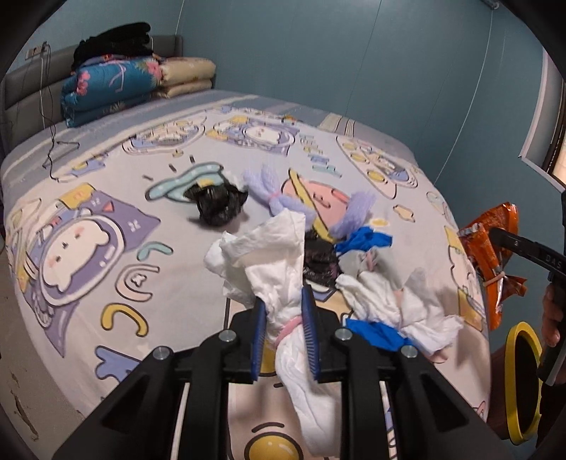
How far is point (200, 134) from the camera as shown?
51.0 centimetres

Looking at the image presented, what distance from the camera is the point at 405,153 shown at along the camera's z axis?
1.051 meters

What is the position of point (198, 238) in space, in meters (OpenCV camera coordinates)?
(-0.109, -0.002, 0.264)

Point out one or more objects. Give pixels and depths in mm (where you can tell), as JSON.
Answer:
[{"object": "black cable", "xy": [49, 157]}, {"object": "cartoon bedsheet", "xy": [106, 212], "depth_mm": 257}, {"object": "yellow-rimmed bin", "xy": [523, 382]}]

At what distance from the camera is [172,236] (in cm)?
25.8

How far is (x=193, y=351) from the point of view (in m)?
0.068

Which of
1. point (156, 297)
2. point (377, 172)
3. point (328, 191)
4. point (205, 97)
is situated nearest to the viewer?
point (156, 297)

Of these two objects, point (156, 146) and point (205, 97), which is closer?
point (156, 146)

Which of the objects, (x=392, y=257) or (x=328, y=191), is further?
(x=328, y=191)

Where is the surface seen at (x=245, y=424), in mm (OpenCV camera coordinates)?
(-30, 146, 125)

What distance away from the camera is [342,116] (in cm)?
135.3

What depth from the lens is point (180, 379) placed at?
0.060m

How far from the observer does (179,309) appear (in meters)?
0.186

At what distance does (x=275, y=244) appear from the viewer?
0.363ft

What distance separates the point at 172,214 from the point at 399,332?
1.074 feet

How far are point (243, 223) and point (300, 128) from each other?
0.537 m

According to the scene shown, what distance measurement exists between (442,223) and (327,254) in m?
0.342

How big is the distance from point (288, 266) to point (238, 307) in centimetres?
11.2
